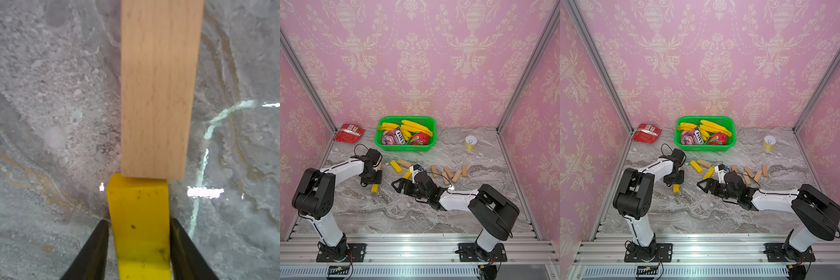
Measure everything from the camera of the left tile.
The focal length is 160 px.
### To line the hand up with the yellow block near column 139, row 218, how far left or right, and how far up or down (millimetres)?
Aligning the claw with the yellow block near column 139, row 218 in the gripper's frame takes 0 millimeters to the right and 19 millimeters up.

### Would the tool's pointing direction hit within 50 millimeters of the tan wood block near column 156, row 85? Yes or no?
No.

